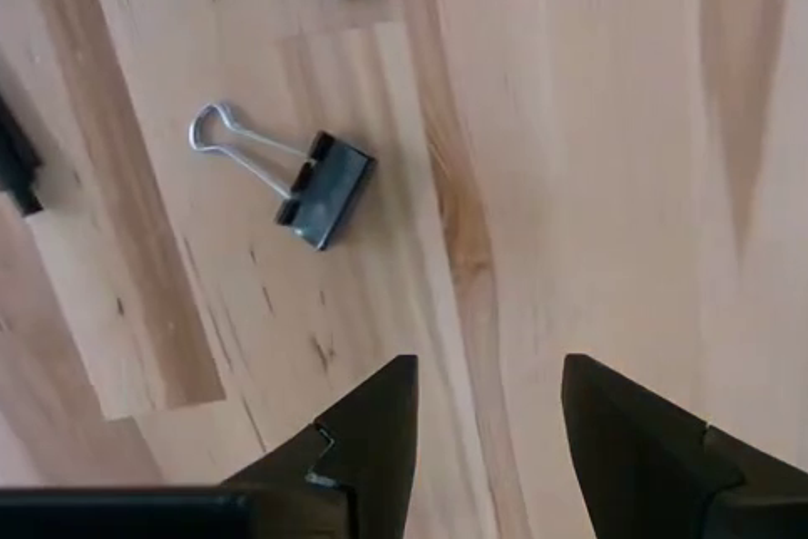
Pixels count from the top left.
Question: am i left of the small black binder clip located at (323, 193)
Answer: no

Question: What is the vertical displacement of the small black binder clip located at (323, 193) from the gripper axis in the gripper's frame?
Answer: up 1.0 inches

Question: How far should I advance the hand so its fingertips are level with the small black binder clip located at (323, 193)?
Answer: 2.9 inches

